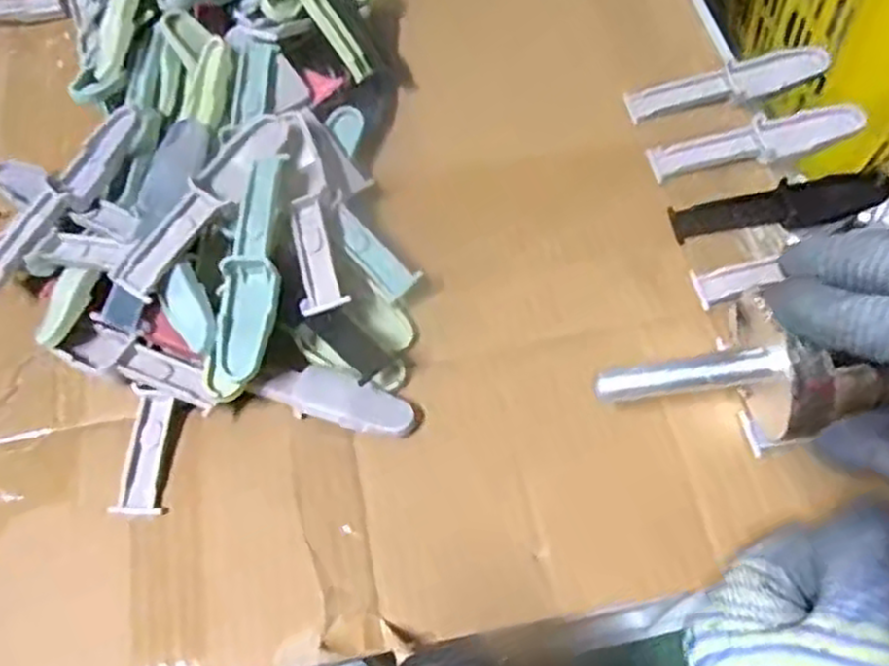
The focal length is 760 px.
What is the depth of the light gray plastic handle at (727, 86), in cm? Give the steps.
Edge pixels: (628, 112), (829, 58)
Real span ≈ 10.9 cm
Span in the image = √((829 − 628)² + (112 − 58)²) = 208 px
Depth = focal length × real span ÷ span in the image = 760 × 10.9 ÷ 208 = 39.8 cm
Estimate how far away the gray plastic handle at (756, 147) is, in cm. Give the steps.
Edge pixels: (647, 160), (866, 122)
Real span ≈ 11.2 cm
Span in the image = √((866 − 647)² + (160 − 122)²) = 222 px
Depth = focal length × real span ÷ span in the image = 760 × 11.2 ÷ 222 = 38.3 cm
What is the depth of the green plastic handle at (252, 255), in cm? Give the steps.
Edge pixels: (256, 161), (245, 384)
Real span ≈ 9.6 cm
Span in the image = √((256 − 245)² + (384 − 161)²) = 223 px
Depth = focal length × real span ÷ span in the image = 760 × 9.6 ÷ 223 = 32.7 cm
